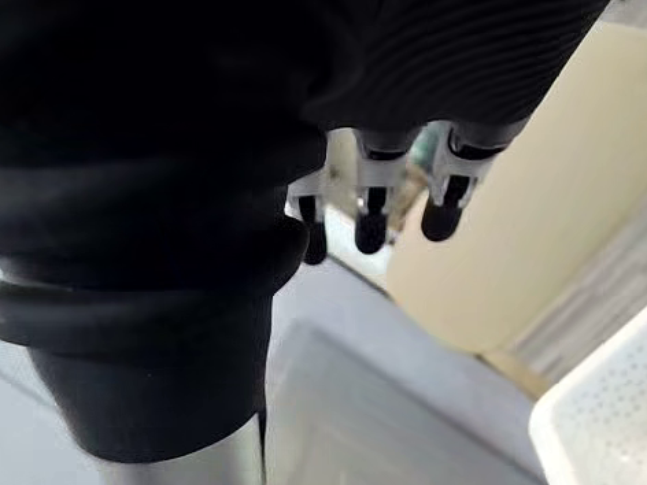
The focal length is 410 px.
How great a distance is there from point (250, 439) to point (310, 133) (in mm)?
69

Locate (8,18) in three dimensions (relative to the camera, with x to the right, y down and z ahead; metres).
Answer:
(-0.031, -0.022, 0.043)

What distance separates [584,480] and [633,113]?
0.38 metres

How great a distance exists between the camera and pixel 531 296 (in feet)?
1.66

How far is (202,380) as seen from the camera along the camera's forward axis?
7.3 centimetres

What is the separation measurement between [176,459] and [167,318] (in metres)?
0.04

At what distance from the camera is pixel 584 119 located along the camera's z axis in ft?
1.59

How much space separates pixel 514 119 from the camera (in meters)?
0.10

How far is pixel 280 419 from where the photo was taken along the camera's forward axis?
0.49 meters

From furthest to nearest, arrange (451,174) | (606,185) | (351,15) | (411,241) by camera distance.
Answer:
1. (411,241)
2. (606,185)
3. (451,174)
4. (351,15)

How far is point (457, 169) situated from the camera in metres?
0.13

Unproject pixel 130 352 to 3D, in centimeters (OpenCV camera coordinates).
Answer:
(-3.1, 1.8, 6.5)

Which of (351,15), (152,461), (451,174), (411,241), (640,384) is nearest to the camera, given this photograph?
(351,15)

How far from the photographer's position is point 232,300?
0.07 m

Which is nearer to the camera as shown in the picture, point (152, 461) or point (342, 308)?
point (152, 461)

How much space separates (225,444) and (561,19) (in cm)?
9.8

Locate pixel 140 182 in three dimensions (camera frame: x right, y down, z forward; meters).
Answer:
(-0.023, -0.007, 0.054)

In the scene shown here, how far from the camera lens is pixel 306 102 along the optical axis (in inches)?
2.39

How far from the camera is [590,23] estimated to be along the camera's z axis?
0.251ft

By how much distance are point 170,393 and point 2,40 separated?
0.06 m

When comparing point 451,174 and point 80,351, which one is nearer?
point 80,351

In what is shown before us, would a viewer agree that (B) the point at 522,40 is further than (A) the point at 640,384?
No

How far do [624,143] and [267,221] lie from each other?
0.54m
